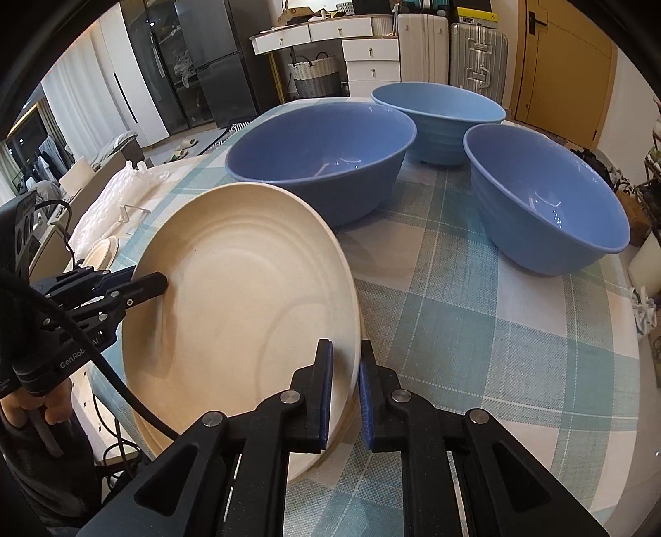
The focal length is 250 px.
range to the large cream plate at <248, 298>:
156 millimetres
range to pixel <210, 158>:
355 millimetres
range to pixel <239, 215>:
156 millimetres
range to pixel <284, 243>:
151 millimetres
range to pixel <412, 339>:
161 millimetres
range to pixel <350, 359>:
109 millimetres
